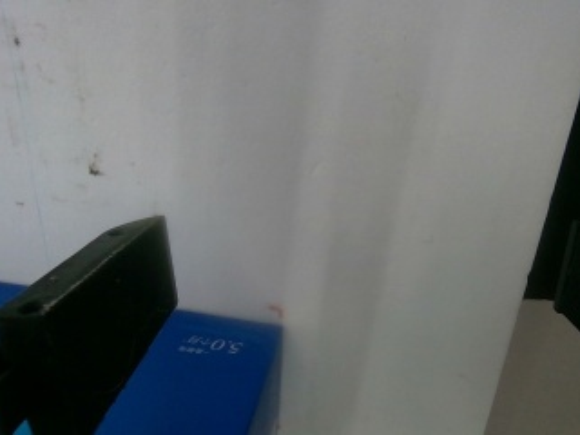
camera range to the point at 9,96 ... 234 millimeters
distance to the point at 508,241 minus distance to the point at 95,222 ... -41 millimeters
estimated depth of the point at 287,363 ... 260 millimeters
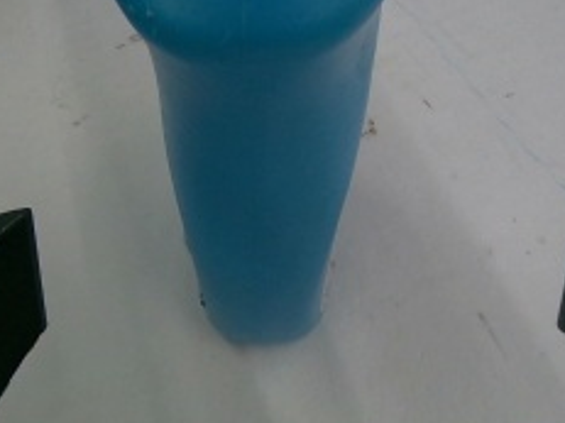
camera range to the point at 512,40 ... 271 millimeters
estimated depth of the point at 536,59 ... 265 millimeters
